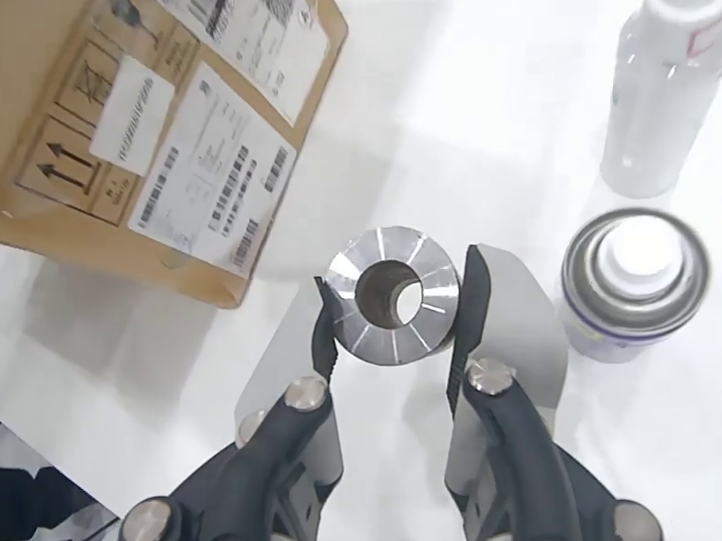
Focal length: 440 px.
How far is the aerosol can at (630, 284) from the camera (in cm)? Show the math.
Actual size: about 4.3 cm
Endpoints: (591, 220), (664, 338)
Apparent size = sqrt((664 - 591)^2 + (338 - 220)^2) = 139 px
Depth = focal length * actual size / apparent size = 440 * 4.3 / 139 = 13.6 cm
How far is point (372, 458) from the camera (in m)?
0.256
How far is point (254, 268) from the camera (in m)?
0.319
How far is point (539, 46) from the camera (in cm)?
27.8
